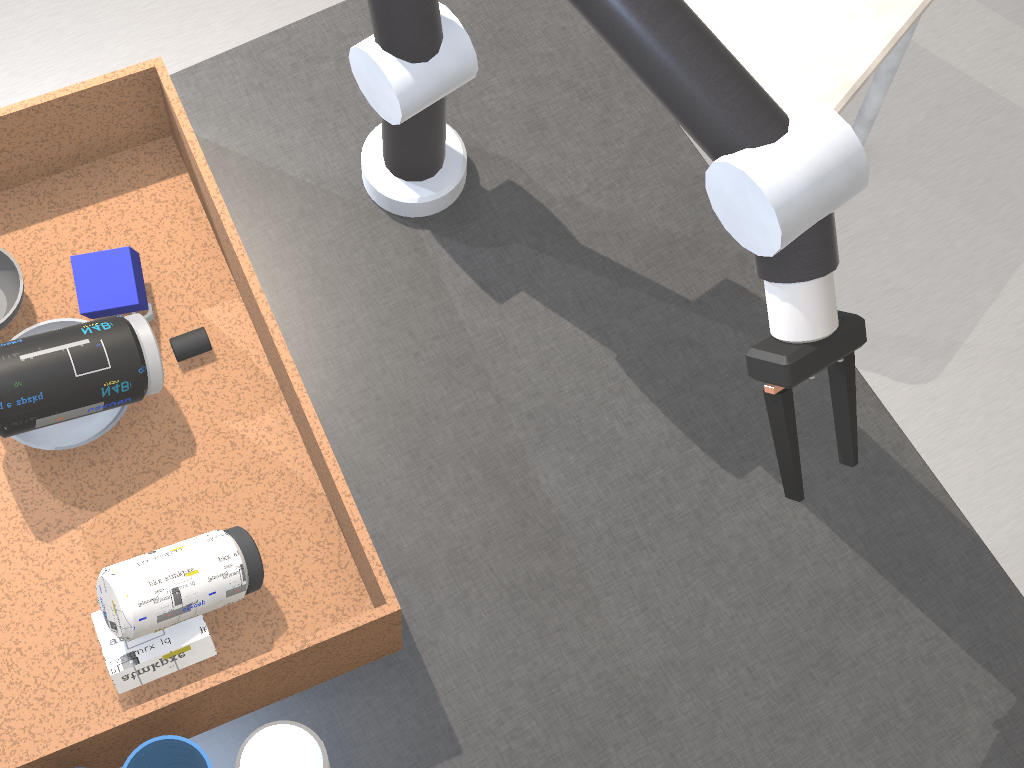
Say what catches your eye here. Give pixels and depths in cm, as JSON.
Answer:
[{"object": "cylinder", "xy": [190, 344], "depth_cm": 154.4}, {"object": "jar", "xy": [77, 372], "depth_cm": 142.5}]

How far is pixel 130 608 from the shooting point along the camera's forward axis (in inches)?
53.08

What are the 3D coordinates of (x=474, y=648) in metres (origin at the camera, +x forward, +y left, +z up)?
(1.459, 0.034, -0.237)

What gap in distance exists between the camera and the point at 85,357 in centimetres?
142.9

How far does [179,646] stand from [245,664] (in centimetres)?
9.5

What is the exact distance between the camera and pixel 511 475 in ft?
5.025

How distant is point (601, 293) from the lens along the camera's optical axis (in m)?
1.619

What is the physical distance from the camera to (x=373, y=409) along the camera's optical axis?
1.553 metres

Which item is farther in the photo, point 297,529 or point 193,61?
point 193,61

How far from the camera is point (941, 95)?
2596 millimetres

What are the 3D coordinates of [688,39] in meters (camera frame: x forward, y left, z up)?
(1.165, -0.126, 0.246)

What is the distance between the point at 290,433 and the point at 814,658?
1.724 feet

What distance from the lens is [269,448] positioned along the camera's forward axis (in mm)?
1528

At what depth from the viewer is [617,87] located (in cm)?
172.5

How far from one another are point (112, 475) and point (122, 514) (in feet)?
0.132

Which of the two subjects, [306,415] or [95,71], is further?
[95,71]

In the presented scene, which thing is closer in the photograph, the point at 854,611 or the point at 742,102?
the point at 742,102

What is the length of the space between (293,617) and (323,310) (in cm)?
31.2
